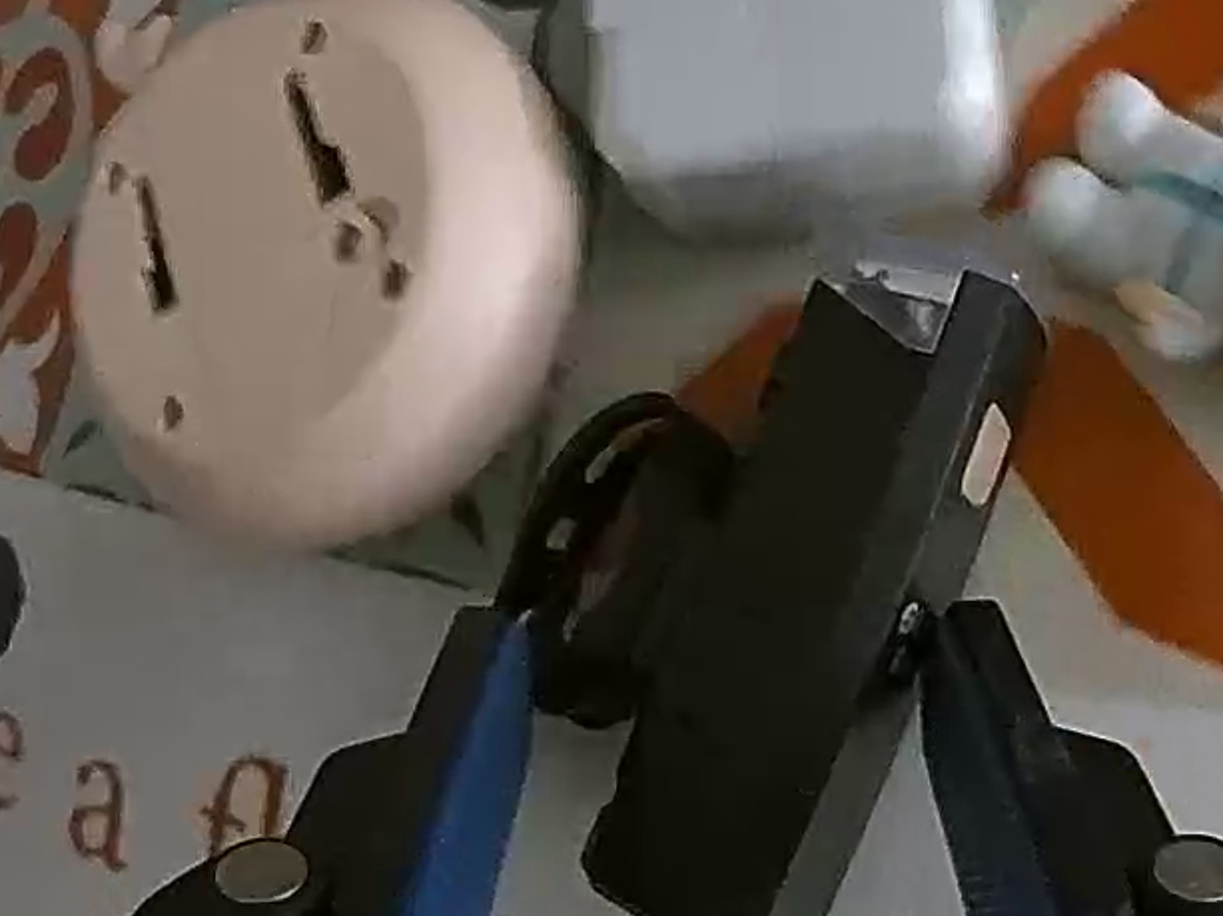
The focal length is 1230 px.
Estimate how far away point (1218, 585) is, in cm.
12.5
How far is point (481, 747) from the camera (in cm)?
10.1
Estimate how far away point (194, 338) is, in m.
0.134
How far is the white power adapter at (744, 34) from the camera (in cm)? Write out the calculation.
Real size ~ 4.4 cm
Edge pixels: (594, 54), (992, 3)
Apparent size = sqrt((992 - 594)**2 + (54 - 3)**2) = 401 px
Depth = focal length * real size / apparent size = 1230 * 4.4 / 401 = 13.5 cm
